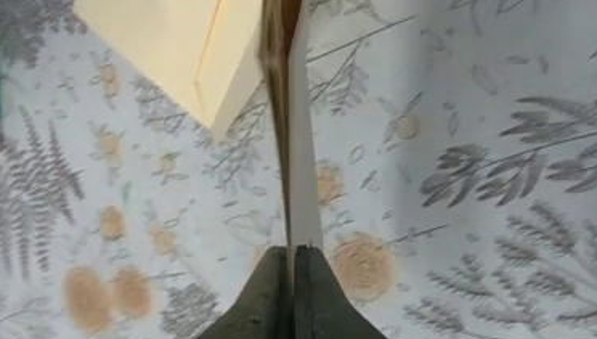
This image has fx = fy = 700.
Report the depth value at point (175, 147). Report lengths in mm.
I'd estimate 340 mm.

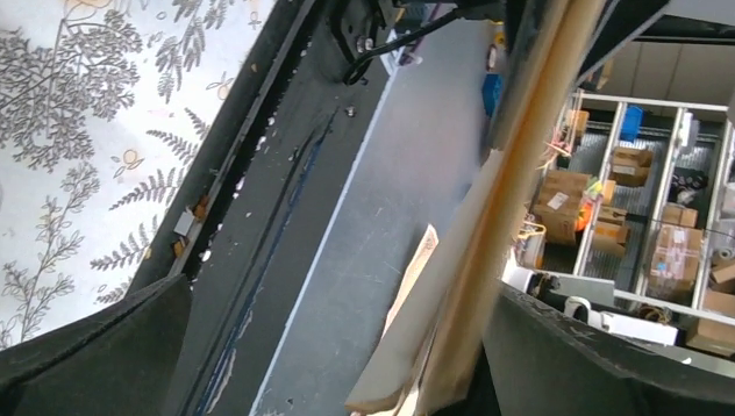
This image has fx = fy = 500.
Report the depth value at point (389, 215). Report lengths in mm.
I'd estimate 541 mm.

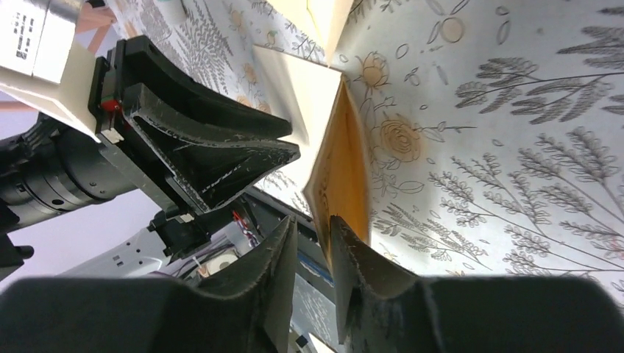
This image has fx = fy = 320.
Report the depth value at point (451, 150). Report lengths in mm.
I'd estimate 150 mm.

